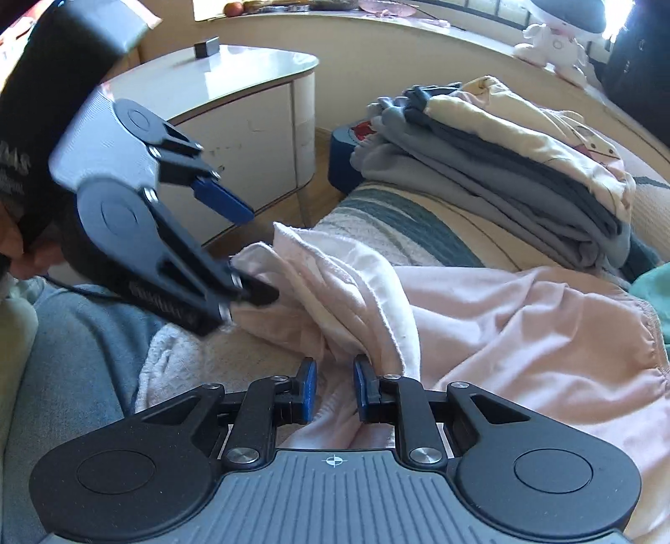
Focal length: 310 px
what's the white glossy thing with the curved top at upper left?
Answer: It looks like a small white cabinet or bedside table.
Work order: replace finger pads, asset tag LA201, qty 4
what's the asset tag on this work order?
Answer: The asset tag is LA201.
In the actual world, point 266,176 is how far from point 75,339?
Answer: 17.8 inches
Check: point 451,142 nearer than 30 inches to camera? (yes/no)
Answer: yes
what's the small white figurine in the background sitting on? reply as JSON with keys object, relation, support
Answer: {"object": "white figurine", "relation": "on", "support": "window ledge"}
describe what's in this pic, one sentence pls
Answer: Two black and grey grippers with blue finger pads are working at a pale pink cloth on a bed, with folded laundry, a white cabinet and a window ledge behind.
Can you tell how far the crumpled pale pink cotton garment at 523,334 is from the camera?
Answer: 7.1 inches
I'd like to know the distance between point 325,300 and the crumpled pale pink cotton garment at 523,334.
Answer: 5.3 inches
